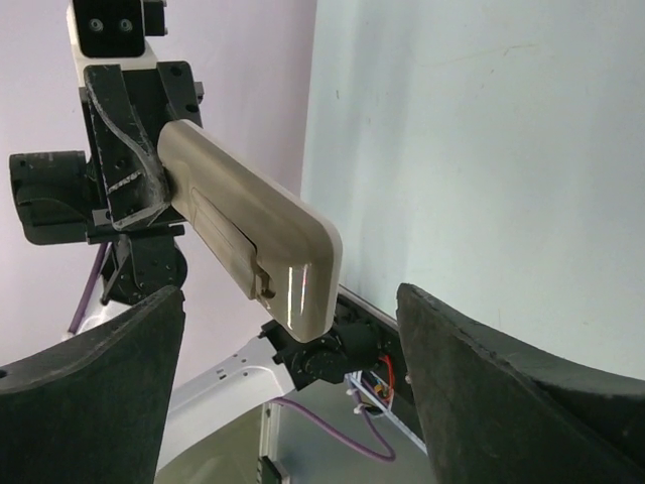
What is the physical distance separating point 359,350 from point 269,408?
0.45 metres

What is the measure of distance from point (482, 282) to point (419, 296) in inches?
13.39

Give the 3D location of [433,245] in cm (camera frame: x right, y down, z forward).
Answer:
(12.4, 0.4, 49.7)

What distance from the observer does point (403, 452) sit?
55.5 centimetres

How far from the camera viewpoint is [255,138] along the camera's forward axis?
747mm

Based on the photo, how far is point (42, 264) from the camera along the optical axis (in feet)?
2.07

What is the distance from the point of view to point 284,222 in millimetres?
144

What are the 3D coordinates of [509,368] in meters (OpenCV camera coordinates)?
(0.033, 0.023, 0.080)

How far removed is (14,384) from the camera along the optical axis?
62 millimetres

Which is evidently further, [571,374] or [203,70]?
[203,70]

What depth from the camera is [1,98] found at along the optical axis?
0.55 m

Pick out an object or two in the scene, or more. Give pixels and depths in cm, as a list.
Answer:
- remote control (249, 227): 15.8 cm

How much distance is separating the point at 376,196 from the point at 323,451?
17.58 inches

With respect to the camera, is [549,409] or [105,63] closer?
[549,409]

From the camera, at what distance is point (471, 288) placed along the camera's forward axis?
0.45 m

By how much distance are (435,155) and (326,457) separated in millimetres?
526

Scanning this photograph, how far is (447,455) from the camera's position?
4.10 inches

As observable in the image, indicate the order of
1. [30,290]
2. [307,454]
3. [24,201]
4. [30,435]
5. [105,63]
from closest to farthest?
1. [30,435]
2. [105,63]
3. [24,201]
4. [30,290]
5. [307,454]
